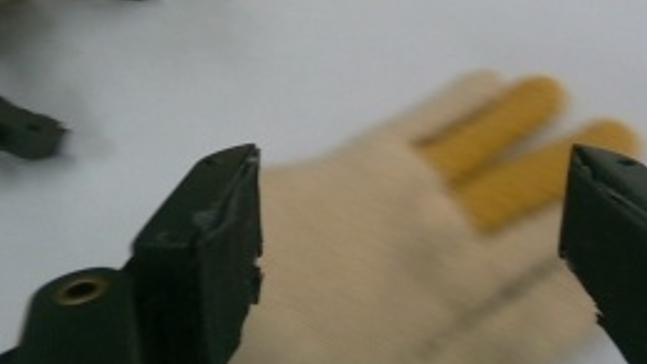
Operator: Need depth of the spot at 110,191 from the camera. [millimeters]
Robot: approx. 209 millimetres
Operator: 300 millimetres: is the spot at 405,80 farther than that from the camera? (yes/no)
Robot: no
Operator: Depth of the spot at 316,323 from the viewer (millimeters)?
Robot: approx. 155 millimetres
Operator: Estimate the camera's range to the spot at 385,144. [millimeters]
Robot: approx. 177 millimetres
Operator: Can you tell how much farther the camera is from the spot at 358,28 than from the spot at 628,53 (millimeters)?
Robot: approx. 31 millimetres
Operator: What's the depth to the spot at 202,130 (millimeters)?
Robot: approx. 217 millimetres
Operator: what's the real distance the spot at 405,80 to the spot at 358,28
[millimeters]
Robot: approx. 37 millimetres
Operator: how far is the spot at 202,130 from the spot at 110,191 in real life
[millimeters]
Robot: approx. 41 millimetres
